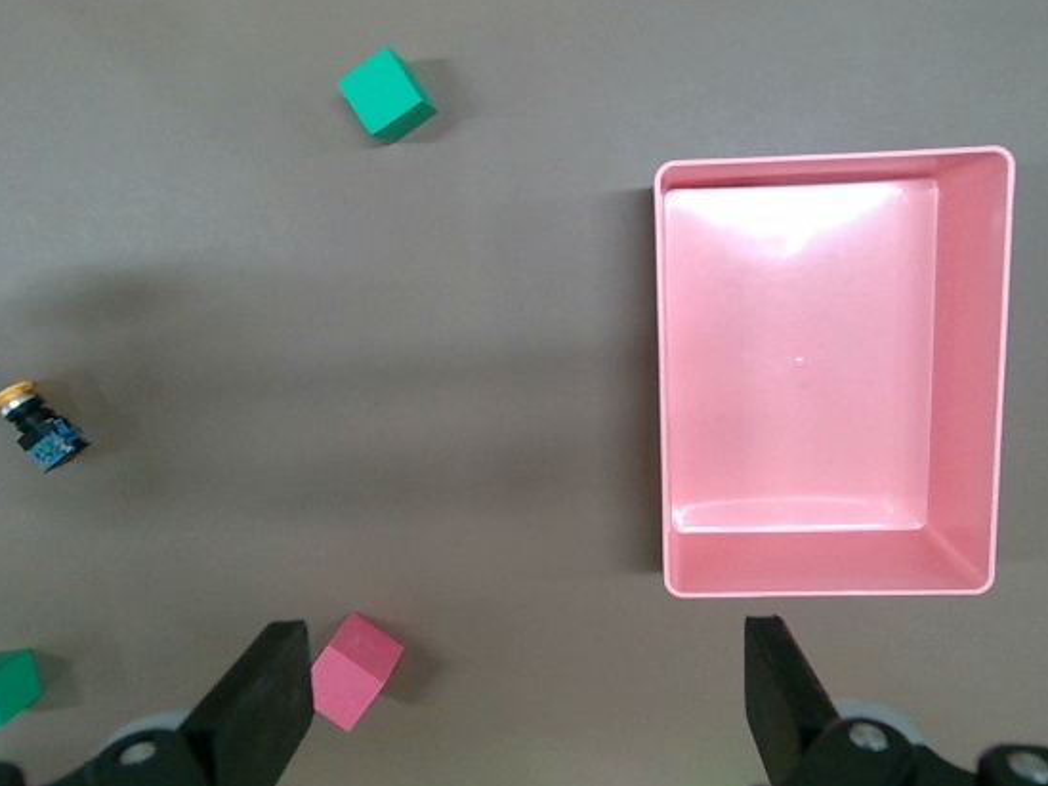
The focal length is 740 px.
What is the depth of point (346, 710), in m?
0.64
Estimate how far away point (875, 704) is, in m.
0.67
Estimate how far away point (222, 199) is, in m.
0.64
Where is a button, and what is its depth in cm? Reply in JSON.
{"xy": [37, 428], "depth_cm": 64.8}
